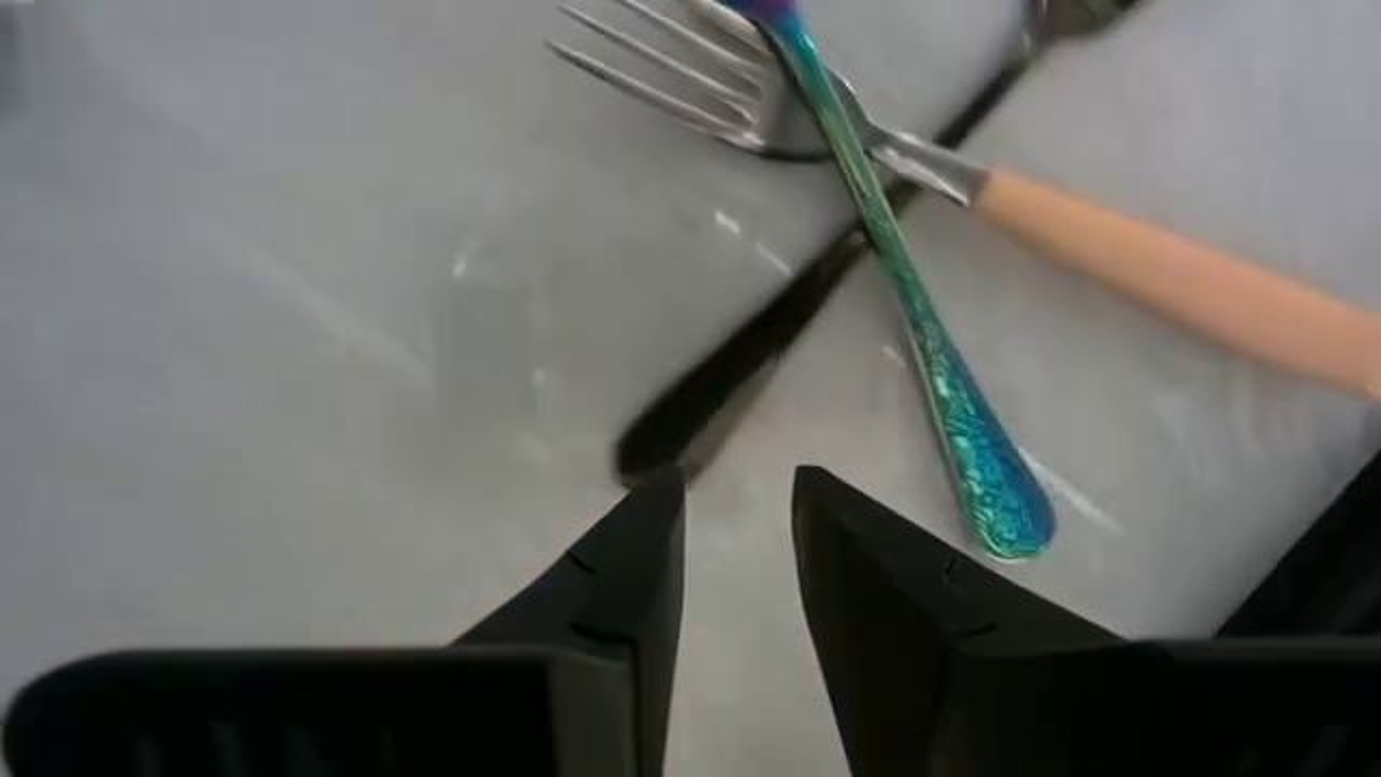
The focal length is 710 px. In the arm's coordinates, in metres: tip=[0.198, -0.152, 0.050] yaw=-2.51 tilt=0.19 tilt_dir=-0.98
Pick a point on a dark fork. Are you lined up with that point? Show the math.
Dark fork: pixel (754, 370)
Going straight down, the gripper lands at: (731, 420)
Offset right in the image ~ 0.005 m
Offset up in the image ~ 0.012 m
Image right, in the arm's axes = (cos(yaw), sin(yaw)) = (cos(-2.51), sin(-2.51)) = (-0.807, -0.590)
Image up, in the arm's axes = (-sin(yaw), cos(yaw)) = (0.590, -0.807)
Move = offset right * image right + offset up * image up = 0.005 * (-0.807, -0.590) + 0.012 * (0.590, -0.807) = (0.003, -0.013) m
Goal = tip + move = (0.198, -0.152) + (0.003, -0.013) = (0.201, -0.165) m
Length of the move = sqrt(0.003**2 + (-0.013)**2) = 0.013 m
Lined up (within 0.02 m)? 0.013 < 0.02, so yes
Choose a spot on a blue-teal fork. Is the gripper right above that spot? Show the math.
Blue-teal fork: pixel (918, 344)
Going straight down, the gripper lands at: (731, 420)
Offset right in the image ~ 0.044 m
Offset up in the image ~ 0.018 m
Image right, in the arm's axes = (cos(yaw), sin(yaw)) = (cos(-2.51), sin(-2.51)) = (-0.807, -0.590)
Image up, in the arm's axes = (-sin(yaw), cos(yaw)) = (0.590, -0.807)
Move = offset right * image right + offset up * image up = 0.044 * (-0.807, -0.590) + 0.018 * (0.590, -0.807) = (-0.025, -0.040) m
Goal = tip + move = (0.198, -0.152) + (-0.025, -0.040) = (0.173, -0.192) m
Length of the move = sqrt((-0.025)**2 + (-0.040)**2) = 0.047 m
Lined up (within 0.02 m)? 0.047 >= 0.02, so no
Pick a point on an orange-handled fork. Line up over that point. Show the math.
Orange-handled fork: pixel (1177, 275)
Going straight down, the gripper lands at: (731, 420)
Offset right in the image ~ 0.103 m
Offset up in the image ~ 0.035 m
Image right, in the arm's axes = (cos(yaw), sin(yaw)) = (cos(-2.51), sin(-2.51)) = (-0.807, -0.590)
Image up, in the arm's axes = (-sin(yaw), cos(yaw)) = (0.590, -0.807)
Move = offset right * image right + offset up * image up = 0.103 * (-0.807, -0.590) + 0.035 * (0.590, -0.807) = (-0.062, -0.089) m
Goal = tip + move = (0.198, -0.152) + (-0.062, -0.089) = (0.136, -0.241) m
Length of the move = sqrt((-0.062)**2 + (-0.089)**2) = 0.108 m
Lined up before the move (within 0.02 m)? 0.108 >= 0.02, so no
